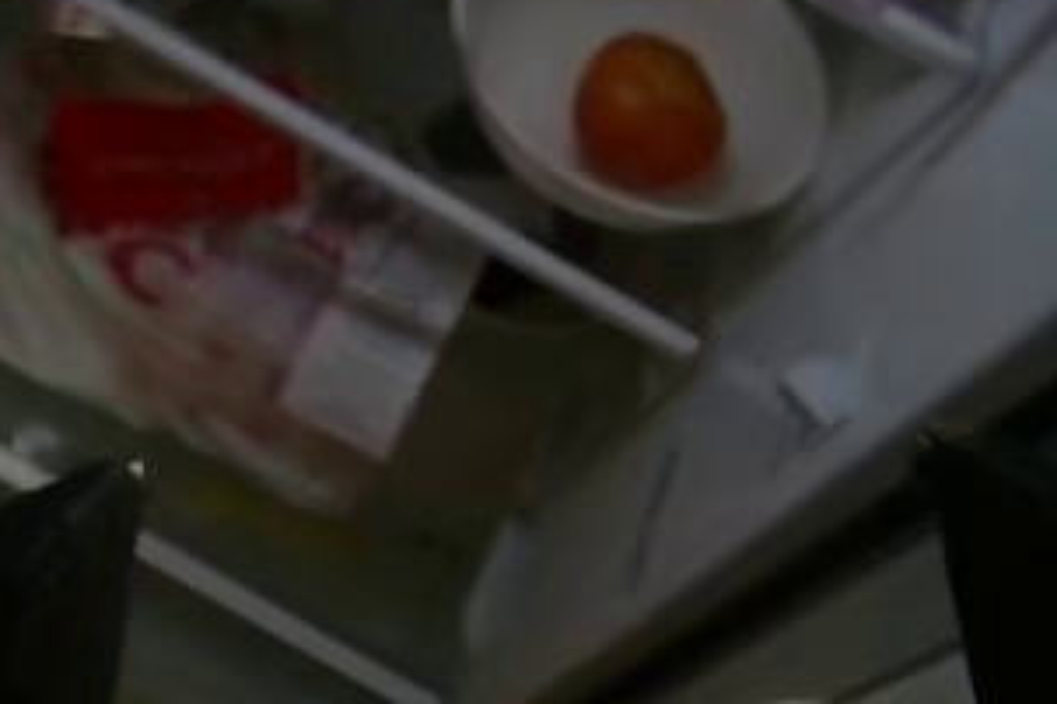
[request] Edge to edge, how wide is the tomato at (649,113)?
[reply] 6.0 cm.
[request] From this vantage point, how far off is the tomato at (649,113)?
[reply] 57.1 cm.
